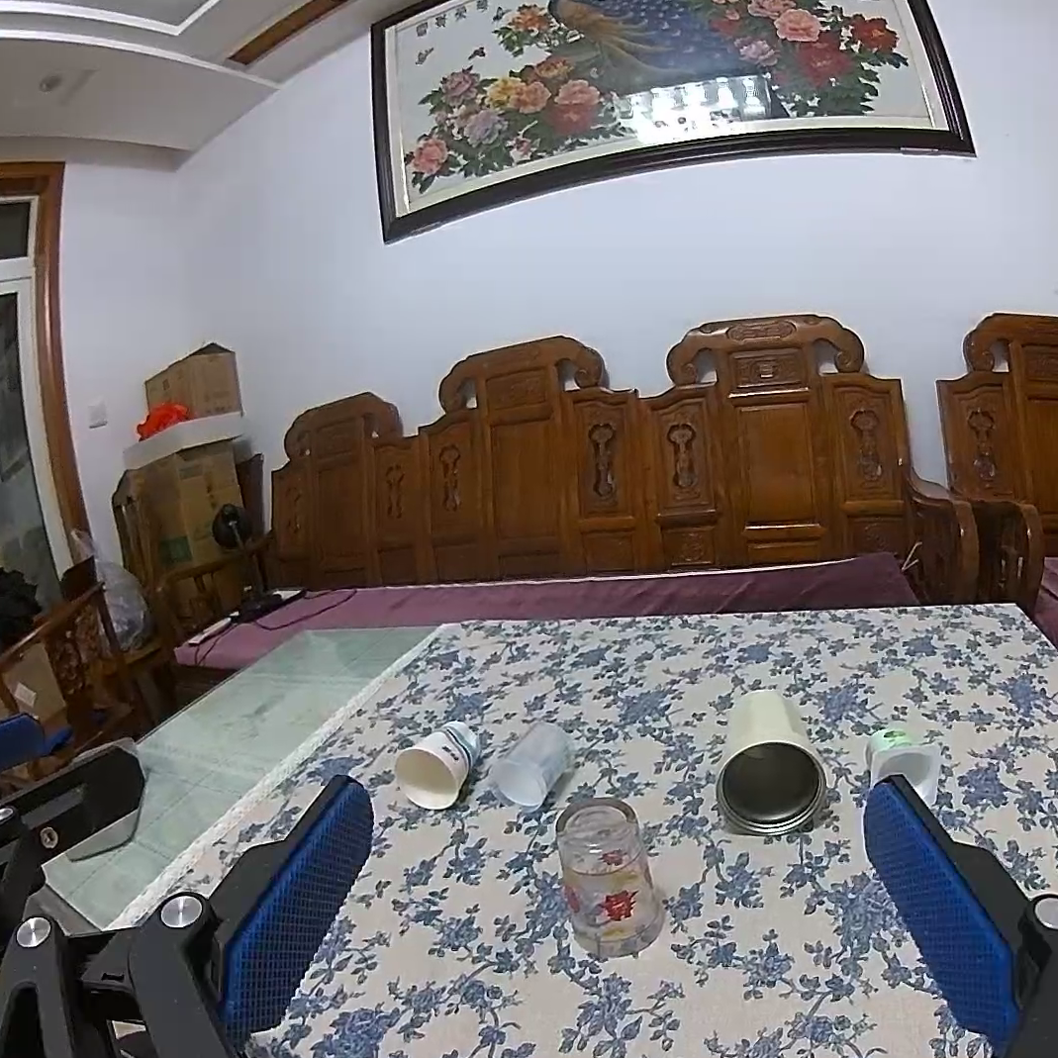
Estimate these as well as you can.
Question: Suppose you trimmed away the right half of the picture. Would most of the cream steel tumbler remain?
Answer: No

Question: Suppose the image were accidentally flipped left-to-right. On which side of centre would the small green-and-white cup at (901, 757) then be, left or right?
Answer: Left

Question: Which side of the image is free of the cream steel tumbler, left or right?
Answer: Left

